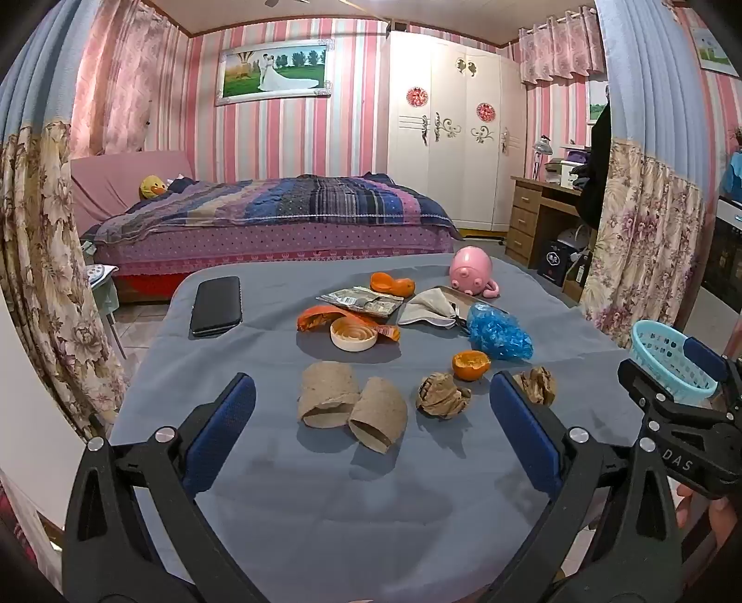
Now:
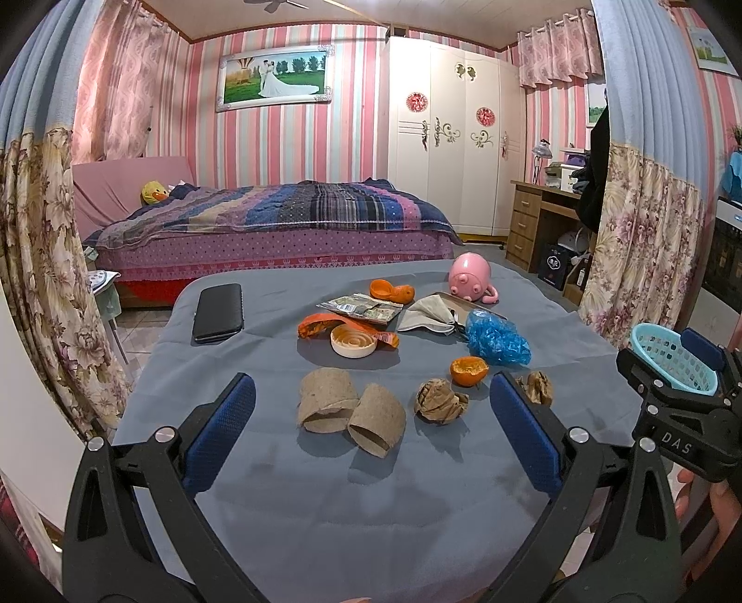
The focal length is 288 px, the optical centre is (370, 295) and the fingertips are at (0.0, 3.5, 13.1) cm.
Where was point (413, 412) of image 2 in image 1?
[415, 406]
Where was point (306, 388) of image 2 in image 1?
[307, 382]
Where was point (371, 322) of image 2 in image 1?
[372, 315]
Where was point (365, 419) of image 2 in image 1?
[366, 414]
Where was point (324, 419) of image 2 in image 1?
[325, 414]
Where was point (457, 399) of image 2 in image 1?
[459, 394]
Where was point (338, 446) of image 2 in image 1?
[339, 442]
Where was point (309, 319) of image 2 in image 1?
[309, 311]
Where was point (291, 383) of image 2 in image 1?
[291, 376]
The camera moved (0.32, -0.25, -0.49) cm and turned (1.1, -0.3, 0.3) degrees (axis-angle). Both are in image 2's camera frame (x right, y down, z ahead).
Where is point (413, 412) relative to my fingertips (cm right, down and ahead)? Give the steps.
Match in image 1: (415, 406)
Lens distortion: small
Without the rotation = (415, 406) rotated by (-1.1, 0.3, -0.3) degrees = (417, 412)
Disparity in x = 417 - 413 = 4 px, too small to triangulate
Depth by eye ~ 27.4 cm
Right of the camera ~ 4.4 cm
Down from the camera ~ 12.0 cm
From the fingertips = (right, down, depth) - fingertips = (4.4, 12.0, 27.4) - (0.0, 3.5, 13.1) = (4.4, 8.5, 14.3) cm
Would the fingertips close on that exact spot? no
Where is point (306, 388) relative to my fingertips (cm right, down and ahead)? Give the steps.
Match in image 1: (307, 382)
Lens distortion: small
Without the rotation = (307, 382) rotated by (-1.1, 0.3, -0.3) degrees = (309, 388)
Disparity in x = 309 - 306 = 3 px, too small to triangulate
Depth by eye ~ 26.3 cm
Right of the camera ~ -6.2 cm
Down from the camera ~ 9.1 cm
From the fingertips = (right, down, depth) - fingertips = (-6.2, 9.1, 26.3) - (0.0, 3.5, 13.1) = (-6.2, 5.6, 13.2) cm
Would the fingertips close on that exact spot? no
